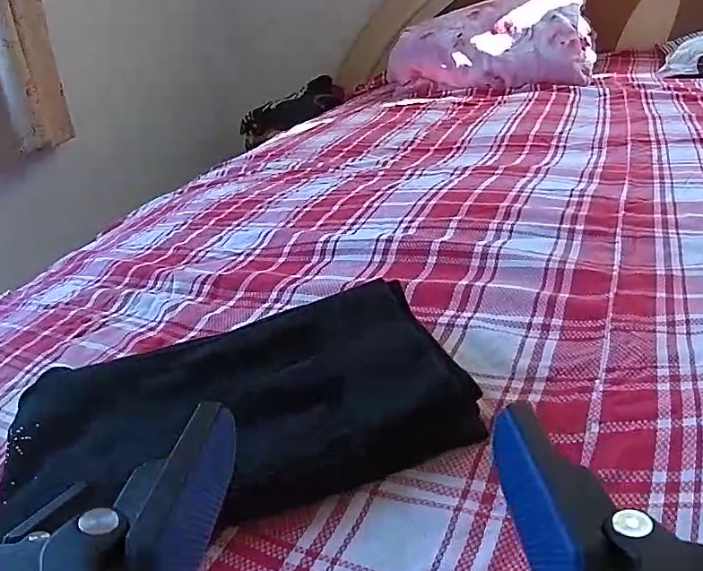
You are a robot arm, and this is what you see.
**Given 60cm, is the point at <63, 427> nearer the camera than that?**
Yes.

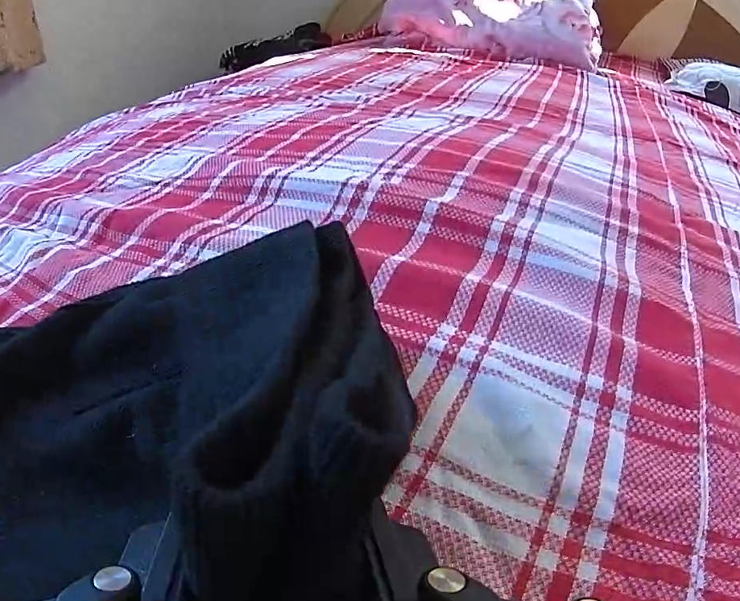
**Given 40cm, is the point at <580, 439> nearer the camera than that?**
Yes.

